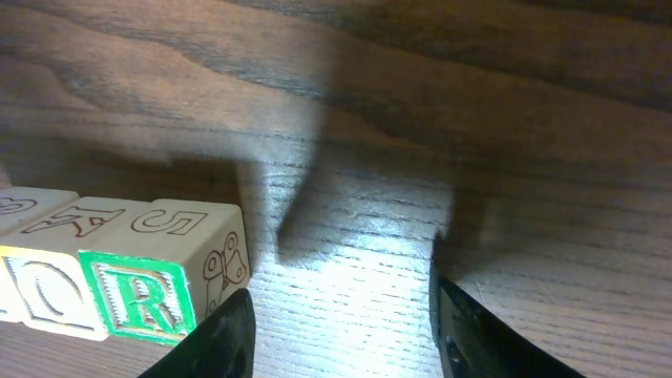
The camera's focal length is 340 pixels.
For the jaws to reach the block at x=166, y=267, they need to travel 39 mm left, 21 mm up and 7 mm back.
